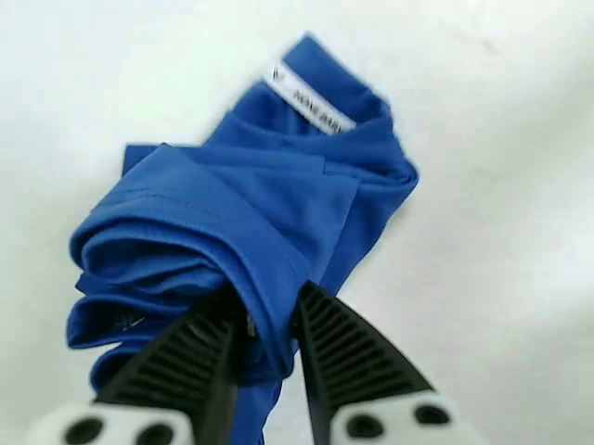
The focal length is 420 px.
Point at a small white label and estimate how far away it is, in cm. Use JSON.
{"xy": [312, 98], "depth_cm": 19.3}
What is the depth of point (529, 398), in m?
0.23
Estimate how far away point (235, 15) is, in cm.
19.1
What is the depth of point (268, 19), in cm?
19.0
